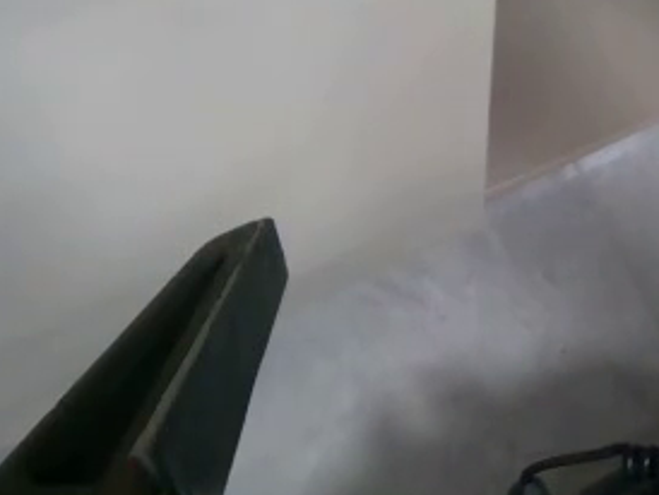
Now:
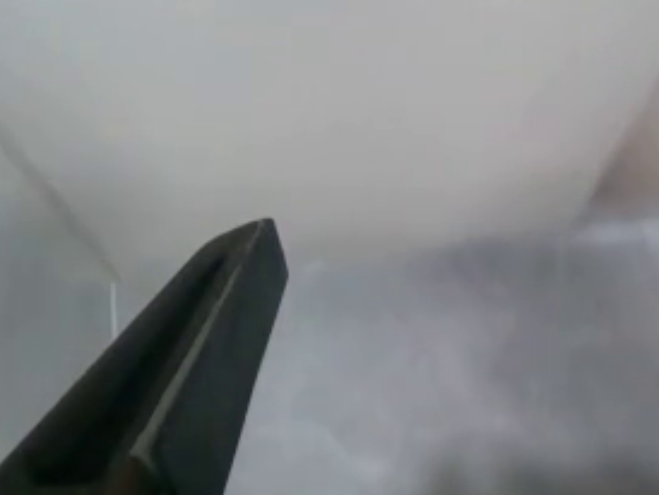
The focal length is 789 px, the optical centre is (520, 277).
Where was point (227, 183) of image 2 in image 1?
[21, 355]
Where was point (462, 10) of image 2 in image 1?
[145, 141]
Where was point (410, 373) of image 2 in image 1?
[358, 418]
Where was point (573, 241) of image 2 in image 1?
[500, 210]
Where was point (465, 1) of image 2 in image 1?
[138, 132]
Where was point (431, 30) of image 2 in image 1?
[121, 171]
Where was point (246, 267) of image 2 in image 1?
on the gripper
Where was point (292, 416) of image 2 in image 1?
out of view
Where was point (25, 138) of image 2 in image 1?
out of view
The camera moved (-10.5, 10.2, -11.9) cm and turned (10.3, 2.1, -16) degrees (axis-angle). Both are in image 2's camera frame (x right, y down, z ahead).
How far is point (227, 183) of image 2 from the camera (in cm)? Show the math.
Same point in image 1: (21, 355)
Lens distortion: small
Corrected for the turn = (21, 355) rotated by (-10.3, -2.1, 16) degrees = (-52, 351)
Shift in x = -52 - 227 = -279 px
Pixels from centre = -52 - 520 = -572 px
Depth = (focal length * move right - pixels from centre * move ahead) / shift = (789 * (-10.5) - (-572) * (-11.9)) / (-279) = (-8284.5 - 6806.8) / (-279) = -15091.3 / (-279) = 54.1 cm
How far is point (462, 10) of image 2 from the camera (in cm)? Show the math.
Same point in image 1: (145, 141)
Lens distortion: small
Corrected for the turn = (145, 141) rotated by (-10.3, -2.1, 16) degrees = (152, 181)
Shift in x = 152 - 462 = -310 px
Pixels from centre = 152 - 520 = -368 px
Depth = (focal length * move right - pixels from centre * move ahead) / shift = (789 * (-10.5) - (-368) * (-11.9)) / (-310) = (-8284.5 - 4379.2) / (-310) = -12663.7 / (-310) = 40.9 cm
